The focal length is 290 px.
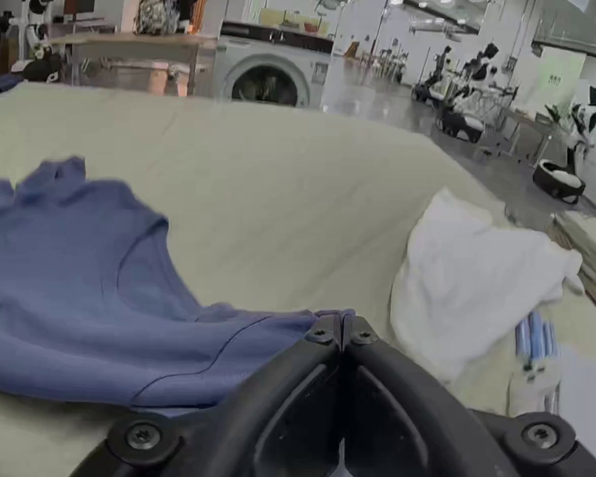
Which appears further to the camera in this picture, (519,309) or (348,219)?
(348,219)

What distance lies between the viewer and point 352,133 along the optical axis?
0.80 meters

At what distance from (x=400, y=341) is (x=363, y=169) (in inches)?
16.78

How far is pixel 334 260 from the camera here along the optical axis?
14.75 inches

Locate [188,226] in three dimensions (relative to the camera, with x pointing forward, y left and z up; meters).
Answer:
(0.379, 0.149, 0.012)

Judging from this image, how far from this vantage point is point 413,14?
5213mm

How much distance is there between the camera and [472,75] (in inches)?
125.37

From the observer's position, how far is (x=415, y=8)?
16.758 feet

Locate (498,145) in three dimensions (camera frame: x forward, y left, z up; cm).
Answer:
(390.4, -340.0, 150.7)

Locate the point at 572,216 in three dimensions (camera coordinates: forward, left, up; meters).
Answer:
(0.987, -1.362, 0.048)

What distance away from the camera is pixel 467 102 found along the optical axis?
3366mm

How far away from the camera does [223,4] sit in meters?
4.49

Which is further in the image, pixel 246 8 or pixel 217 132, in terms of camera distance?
pixel 246 8

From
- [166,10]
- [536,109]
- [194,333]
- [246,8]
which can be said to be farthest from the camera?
[246,8]

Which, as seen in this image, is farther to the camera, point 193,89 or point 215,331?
point 193,89

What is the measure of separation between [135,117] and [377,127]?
0.76 metres

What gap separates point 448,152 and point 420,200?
9.944ft

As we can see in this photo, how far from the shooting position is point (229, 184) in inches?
18.58

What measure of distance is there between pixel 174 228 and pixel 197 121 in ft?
1.39

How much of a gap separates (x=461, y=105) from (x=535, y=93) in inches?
67.38

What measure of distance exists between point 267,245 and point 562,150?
14.955 feet

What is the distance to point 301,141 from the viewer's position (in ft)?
2.19

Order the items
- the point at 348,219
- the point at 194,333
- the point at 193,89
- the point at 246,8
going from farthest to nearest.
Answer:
the point at 246,8 → the point at 193,89 → the point at 348,219 → the point at 194,333
